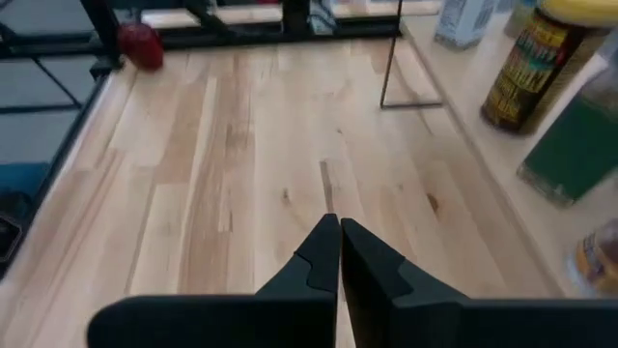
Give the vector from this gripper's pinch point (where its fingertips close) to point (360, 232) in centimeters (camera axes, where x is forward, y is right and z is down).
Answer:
(-1.9, 0.4, -0.2)

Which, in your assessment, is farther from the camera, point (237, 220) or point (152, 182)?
point (152, 182)

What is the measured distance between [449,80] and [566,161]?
0.487ft

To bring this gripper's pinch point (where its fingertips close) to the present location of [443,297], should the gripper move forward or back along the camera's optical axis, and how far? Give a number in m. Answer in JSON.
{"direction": "back", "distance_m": 0.053}

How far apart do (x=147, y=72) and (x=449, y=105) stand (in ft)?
1.778

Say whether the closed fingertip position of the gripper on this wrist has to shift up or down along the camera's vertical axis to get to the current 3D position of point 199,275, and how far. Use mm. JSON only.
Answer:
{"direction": "down", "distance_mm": 90}

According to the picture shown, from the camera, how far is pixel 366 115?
0.507 metres

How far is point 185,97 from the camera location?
53.9cm

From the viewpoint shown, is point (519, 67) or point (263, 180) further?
point (263, 180)

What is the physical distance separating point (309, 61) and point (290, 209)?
0.342 m

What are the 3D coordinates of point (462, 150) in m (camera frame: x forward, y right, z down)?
(0.458, 0.223, -0.038)

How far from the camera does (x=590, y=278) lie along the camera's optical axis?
17.5 cm

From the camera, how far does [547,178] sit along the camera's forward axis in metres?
0.217

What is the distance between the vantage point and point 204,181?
0.423m

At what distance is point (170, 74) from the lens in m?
0.582

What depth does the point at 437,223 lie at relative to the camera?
380 millimetres

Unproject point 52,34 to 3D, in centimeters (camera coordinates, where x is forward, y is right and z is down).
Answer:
(64.1, -53.3, -29.4)

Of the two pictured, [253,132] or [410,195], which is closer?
[410,195]

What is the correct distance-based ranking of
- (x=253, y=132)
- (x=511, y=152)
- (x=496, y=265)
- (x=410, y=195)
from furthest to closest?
(x=253, y=132)
(x=410, y=195)
(x=496, y=265)
(x=511, y=152)

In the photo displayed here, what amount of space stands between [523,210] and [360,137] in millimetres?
279

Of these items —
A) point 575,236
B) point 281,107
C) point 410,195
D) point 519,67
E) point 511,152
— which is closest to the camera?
point 575,236

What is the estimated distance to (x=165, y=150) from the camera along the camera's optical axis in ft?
1.507

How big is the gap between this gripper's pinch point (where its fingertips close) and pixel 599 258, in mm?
160

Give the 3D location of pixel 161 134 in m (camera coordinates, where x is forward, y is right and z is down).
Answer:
(0.480, -0.229, -0.064)

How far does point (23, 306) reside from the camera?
320 millimetres

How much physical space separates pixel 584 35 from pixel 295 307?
0.259 metres

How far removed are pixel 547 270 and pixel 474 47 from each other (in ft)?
0.888
